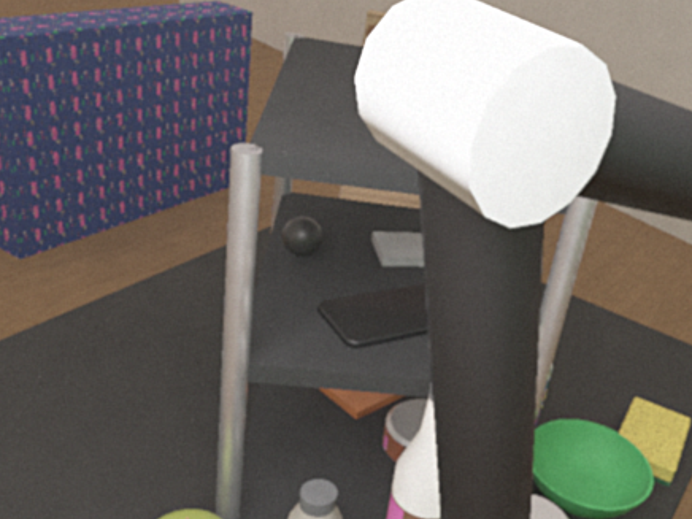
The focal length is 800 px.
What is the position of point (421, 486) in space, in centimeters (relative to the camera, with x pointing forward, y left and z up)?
(62.7, -6.0, -18.0)

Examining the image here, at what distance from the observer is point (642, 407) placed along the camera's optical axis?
37.03 inches

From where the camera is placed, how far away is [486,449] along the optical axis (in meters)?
0.359

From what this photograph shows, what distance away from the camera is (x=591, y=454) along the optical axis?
0.870m

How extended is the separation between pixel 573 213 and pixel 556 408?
45.9 centimetres

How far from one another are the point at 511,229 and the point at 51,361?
787mm

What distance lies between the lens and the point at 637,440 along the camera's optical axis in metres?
0.883

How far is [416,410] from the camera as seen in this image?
85.6 cm

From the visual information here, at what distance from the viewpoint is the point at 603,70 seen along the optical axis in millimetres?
259

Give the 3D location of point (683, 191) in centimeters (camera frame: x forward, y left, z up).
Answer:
(32.7, -14.5, 3.0)

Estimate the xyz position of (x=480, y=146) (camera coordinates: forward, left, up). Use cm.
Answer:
(24.8, -4.2, 3.5)

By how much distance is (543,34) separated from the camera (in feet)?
0.844

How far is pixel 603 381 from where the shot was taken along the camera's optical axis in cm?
102.6

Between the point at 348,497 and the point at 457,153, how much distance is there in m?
0.595

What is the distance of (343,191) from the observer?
1906 mm

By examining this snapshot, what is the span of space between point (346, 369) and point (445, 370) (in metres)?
0.326
